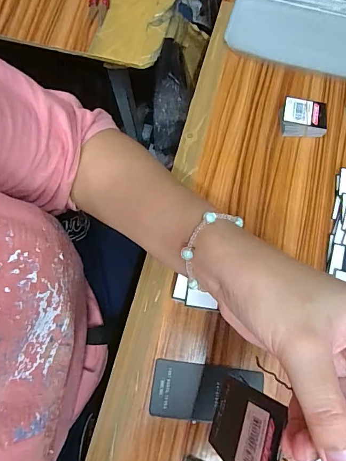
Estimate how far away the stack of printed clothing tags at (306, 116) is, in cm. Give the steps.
Edges: (280, 116), (326, 116)
Physical span ≈ 5.8 cm
Span in pixels = 326 - 280 = 46 px
Focal length ≈ 360 px
Depth = focal length * physical span / span in pixels = 360 * 5.8 / 46 = 45.4 cm
